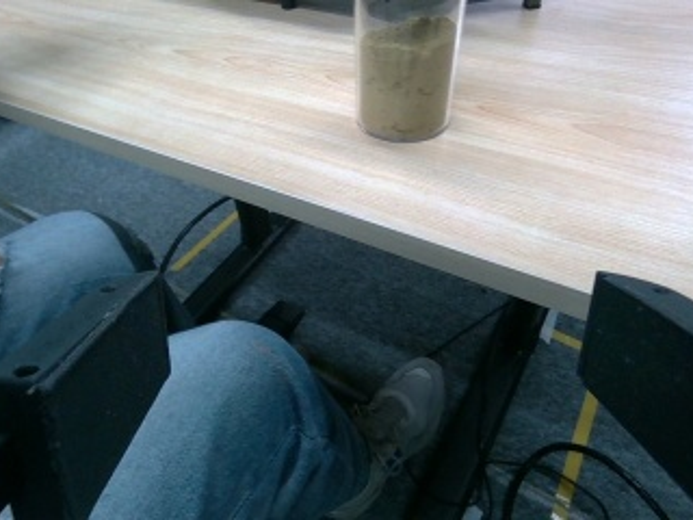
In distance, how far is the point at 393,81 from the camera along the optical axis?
231 millimetres

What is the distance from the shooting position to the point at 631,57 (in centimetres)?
31.3

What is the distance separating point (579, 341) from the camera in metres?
0.747

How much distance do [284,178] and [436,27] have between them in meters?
0.100

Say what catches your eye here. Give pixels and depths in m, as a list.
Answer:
- shoe [408,408]: 0.579 m

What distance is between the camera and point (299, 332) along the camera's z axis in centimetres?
76.9

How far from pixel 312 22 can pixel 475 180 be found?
0.821ft

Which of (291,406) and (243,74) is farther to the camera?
(243,74)

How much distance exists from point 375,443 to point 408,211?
419 mm

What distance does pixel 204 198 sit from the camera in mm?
1014

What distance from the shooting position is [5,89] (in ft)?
1.088

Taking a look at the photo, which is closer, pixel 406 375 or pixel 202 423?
pixel 202 423

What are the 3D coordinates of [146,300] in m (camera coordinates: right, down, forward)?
(-0.037, 0.007, 0.085)

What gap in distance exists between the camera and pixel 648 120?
0.258 meters

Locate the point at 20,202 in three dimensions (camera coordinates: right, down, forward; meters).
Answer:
(-0.739, -0.130, 1.035)

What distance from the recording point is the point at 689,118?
25.7 centimetres

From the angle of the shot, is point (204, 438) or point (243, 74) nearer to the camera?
point (204, 438)

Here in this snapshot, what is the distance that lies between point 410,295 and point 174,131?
0.591 meters
